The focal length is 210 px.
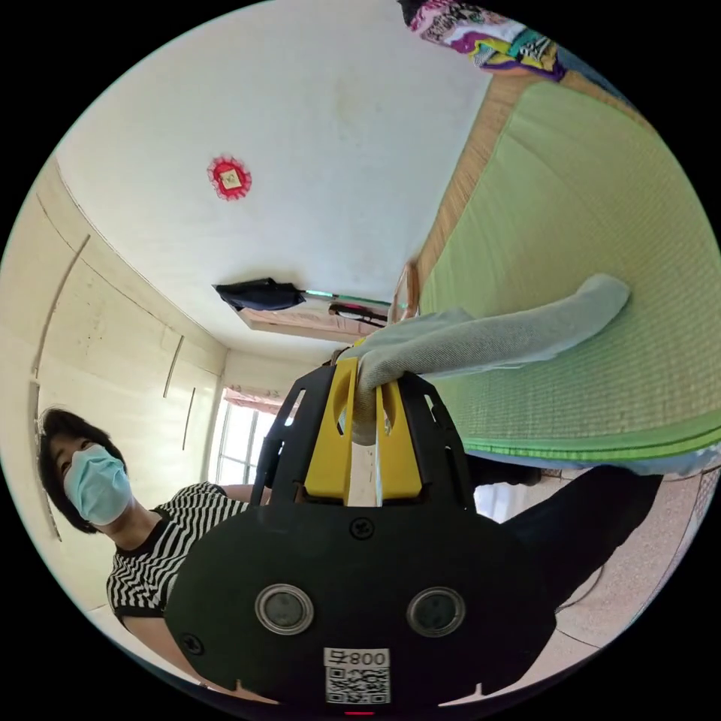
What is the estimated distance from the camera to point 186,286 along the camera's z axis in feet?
6.352

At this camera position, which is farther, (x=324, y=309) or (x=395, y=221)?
(x=324, y=309)

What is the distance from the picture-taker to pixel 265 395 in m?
3.767

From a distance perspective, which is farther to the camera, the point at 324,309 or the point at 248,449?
the point at 248,449

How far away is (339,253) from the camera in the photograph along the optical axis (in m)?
1.579

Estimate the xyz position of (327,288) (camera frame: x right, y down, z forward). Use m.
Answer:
(-0.355, -0.791, 2.007)

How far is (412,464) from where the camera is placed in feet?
0.219

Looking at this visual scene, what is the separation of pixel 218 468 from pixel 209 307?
10.967 ft

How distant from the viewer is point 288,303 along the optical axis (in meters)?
2.000

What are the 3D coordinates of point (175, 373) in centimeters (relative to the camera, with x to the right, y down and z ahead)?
(-297.2, 10.4, 254.8)

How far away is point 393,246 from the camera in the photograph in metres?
1.477

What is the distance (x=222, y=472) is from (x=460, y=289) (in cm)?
509.0

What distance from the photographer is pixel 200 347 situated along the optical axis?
3009 mm

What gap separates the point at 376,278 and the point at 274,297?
3.343ft

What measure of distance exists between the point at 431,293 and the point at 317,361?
9.817ft

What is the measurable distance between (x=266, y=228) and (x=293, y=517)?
1842 millimetres

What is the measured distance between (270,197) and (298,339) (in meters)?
2.210

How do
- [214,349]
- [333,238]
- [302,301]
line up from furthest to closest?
[214,349] > [302,301] > [333,238]

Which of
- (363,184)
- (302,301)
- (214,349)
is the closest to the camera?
(363,184)

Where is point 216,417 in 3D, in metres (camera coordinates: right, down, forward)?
(-2.911, 0.999, 3.538)

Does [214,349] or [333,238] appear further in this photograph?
[214,349]

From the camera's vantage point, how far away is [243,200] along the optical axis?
3.491ft

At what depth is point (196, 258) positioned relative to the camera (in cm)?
154.6
